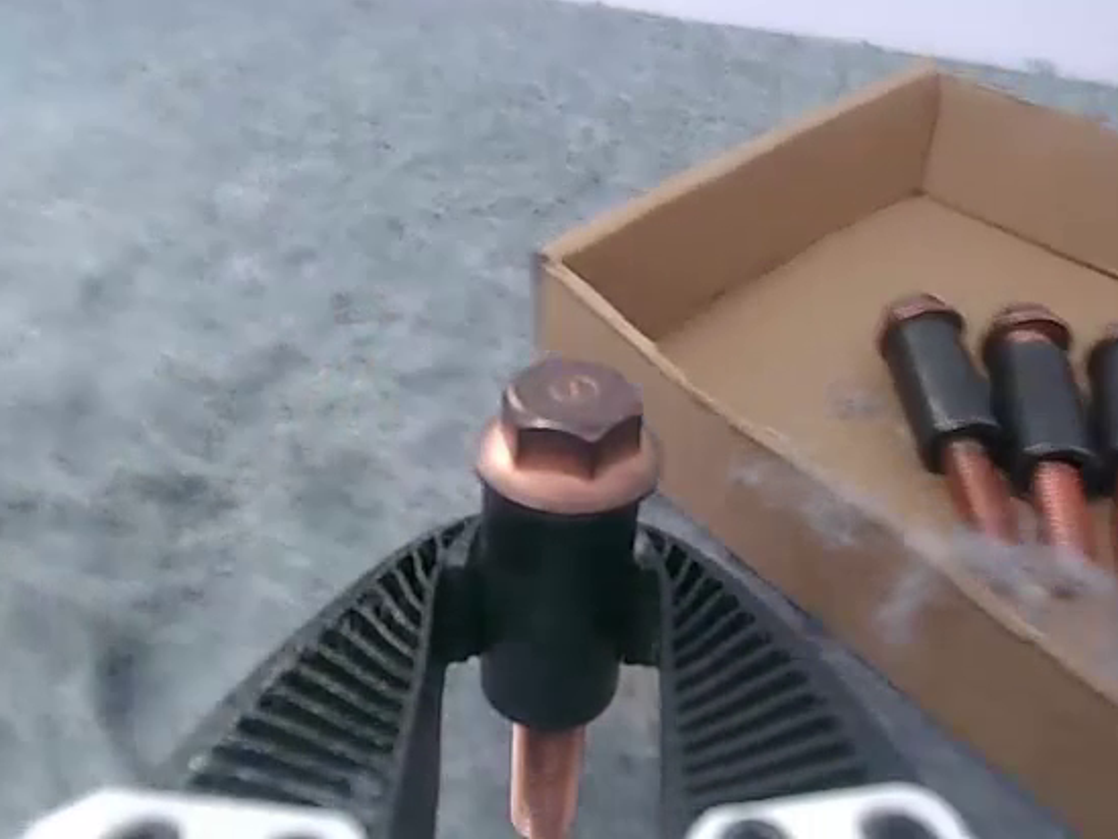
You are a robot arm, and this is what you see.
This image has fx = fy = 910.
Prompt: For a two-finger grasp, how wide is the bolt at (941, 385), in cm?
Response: 1.6 cm

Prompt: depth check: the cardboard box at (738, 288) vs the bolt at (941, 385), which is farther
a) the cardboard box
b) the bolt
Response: a

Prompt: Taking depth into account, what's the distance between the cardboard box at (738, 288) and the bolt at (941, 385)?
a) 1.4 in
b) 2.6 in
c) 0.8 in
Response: b

